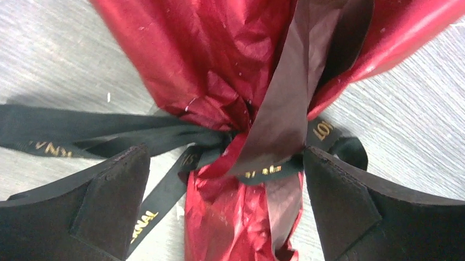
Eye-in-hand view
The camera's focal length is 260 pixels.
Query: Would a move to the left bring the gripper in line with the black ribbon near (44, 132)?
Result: Yes
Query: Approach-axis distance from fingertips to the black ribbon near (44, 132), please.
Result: 2.5 centimeters
